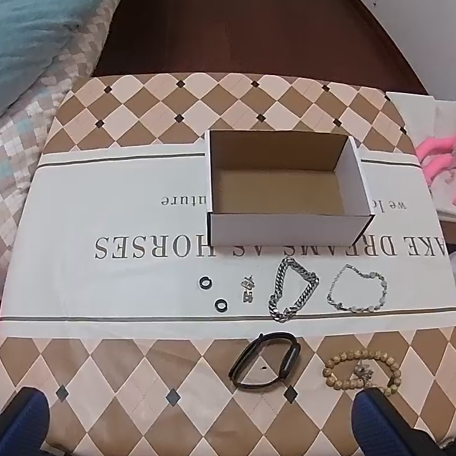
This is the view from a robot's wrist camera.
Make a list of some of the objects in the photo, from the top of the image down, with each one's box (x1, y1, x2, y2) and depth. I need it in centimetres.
1. white cardboard box: [205, 130, 374, 246], 45.1 cm
2. silver chain bracelet: [268, 256, 319, 323], 40.4 cm
3. black bracelet: [228, 332, 300, 390], 37.1 cm
4. beaded bracelet: [323, 350, 401, 396], 35.4 cm

